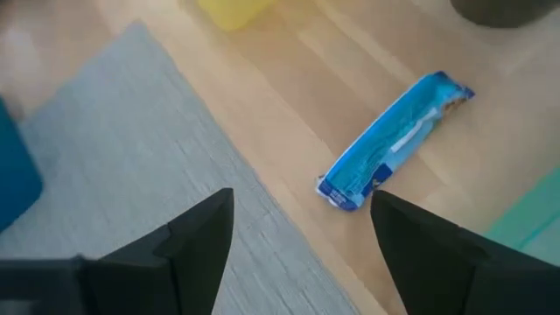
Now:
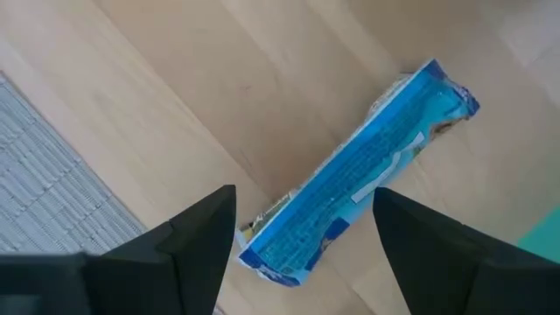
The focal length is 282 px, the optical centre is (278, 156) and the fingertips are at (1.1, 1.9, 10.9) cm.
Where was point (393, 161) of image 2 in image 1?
[417, 124]
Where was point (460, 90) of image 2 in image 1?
[459, 84]
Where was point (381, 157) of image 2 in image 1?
[408, 121]
